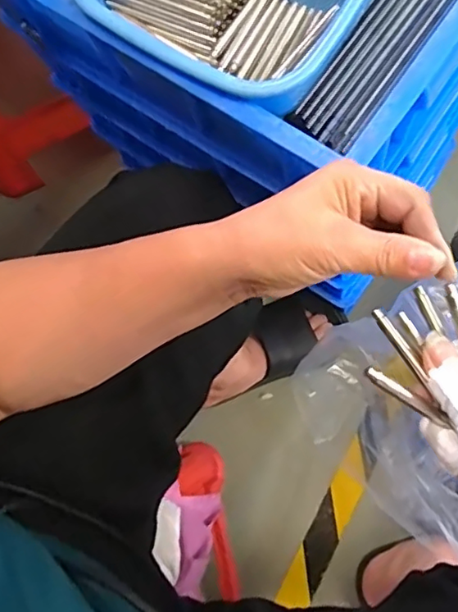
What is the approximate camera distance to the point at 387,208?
0.285m

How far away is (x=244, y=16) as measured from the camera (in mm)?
403

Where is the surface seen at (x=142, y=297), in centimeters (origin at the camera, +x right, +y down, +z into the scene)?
(-4.6, -0.8, 32.9)

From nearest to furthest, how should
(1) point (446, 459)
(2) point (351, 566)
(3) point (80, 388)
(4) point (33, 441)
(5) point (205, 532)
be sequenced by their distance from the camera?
(1) point (446, 459), (3) point (80, 388), (4) point (33, 441), (5) point (205, 532), (2) point (351, 566)

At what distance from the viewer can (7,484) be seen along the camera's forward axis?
417 mm

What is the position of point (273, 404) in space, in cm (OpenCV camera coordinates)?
(7.0, 13.0, 81.6)

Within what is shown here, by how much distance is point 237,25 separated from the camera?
0.402m

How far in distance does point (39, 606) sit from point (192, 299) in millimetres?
153

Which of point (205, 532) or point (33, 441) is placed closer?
point (33, 441)

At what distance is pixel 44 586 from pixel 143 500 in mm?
199

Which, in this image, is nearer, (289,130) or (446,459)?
(446,459)

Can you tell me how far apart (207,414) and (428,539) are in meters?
0.327

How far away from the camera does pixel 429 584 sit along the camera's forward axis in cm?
44.3

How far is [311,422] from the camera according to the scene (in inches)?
31.50

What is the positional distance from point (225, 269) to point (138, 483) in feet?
0.819

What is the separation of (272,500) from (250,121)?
578 millimetres

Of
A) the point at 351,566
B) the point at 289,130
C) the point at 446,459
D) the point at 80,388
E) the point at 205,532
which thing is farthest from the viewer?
the point at 351,566

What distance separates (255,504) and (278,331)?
23.5 centimetres

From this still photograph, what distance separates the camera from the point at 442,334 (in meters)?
0.285

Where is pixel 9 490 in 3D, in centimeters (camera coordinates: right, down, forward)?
(-13.7, 11.4, 41.5)

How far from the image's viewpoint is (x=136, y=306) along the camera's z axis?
33.3cm

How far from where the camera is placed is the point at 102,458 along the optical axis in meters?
0.459

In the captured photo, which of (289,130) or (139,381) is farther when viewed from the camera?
(139,381)
